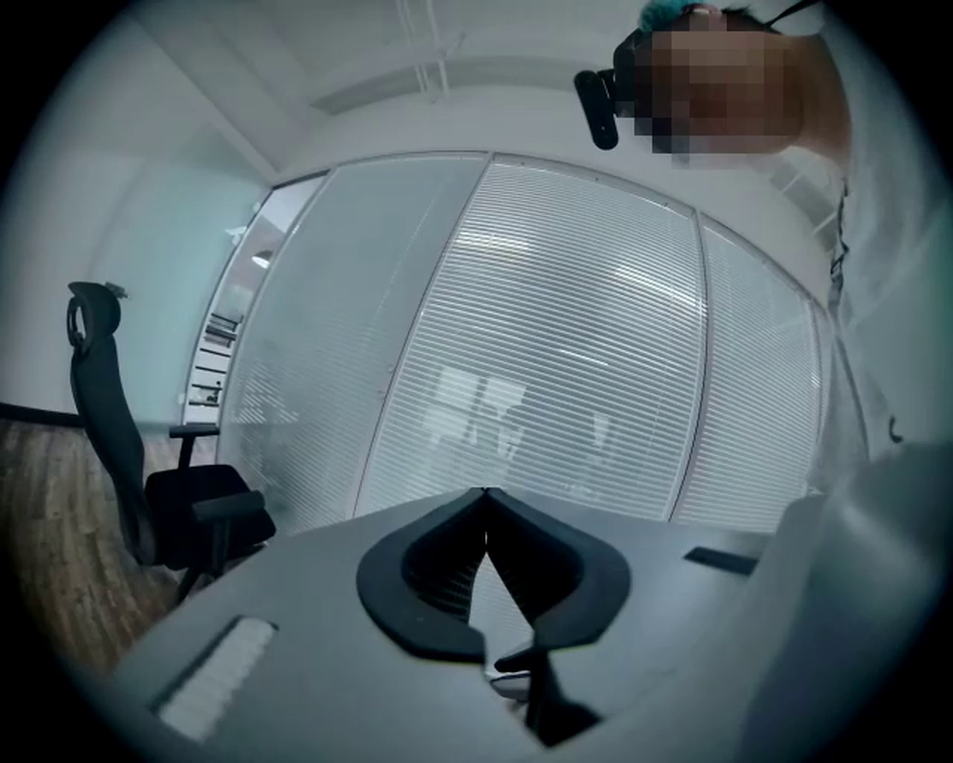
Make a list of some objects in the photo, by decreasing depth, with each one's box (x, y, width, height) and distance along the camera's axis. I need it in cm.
1. white window blind: [219, 156, 266, 378], 86.1 cm
2. white window blind: [357, 162, 347, 494], 72.9 cm

